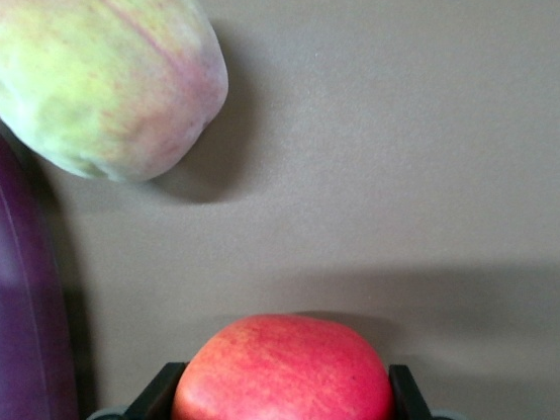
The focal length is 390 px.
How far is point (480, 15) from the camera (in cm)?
16.2
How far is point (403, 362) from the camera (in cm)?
17.2
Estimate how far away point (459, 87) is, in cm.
16.4
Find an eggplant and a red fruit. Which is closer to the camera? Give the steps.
Eggplant: at (33, 393), depth: about 16.4 cm
Red fruit: at (285, 396), depth: about 11.5 cm
Comparison: 11.5 < 16.4
Answer: red fruit
